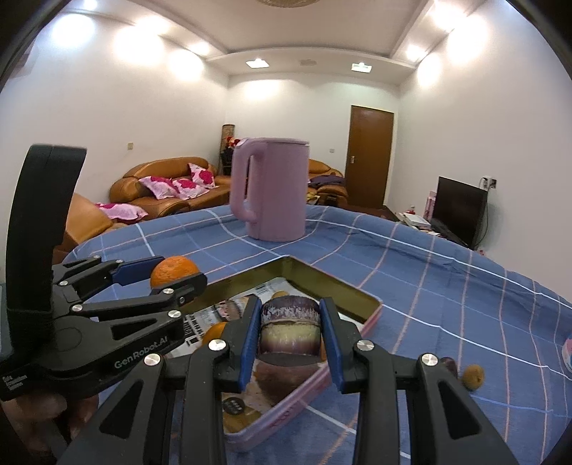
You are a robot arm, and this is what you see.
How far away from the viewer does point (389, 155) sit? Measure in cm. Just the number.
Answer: 379.9
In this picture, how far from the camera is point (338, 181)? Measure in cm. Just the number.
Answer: 349.1
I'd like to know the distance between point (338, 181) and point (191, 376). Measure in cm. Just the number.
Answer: 371.1
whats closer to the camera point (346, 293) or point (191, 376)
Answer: point (191, 376)
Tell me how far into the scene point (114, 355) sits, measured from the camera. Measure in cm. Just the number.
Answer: 6.2
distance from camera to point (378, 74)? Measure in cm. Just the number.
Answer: 294.1
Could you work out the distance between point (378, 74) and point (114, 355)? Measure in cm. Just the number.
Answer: 471.5
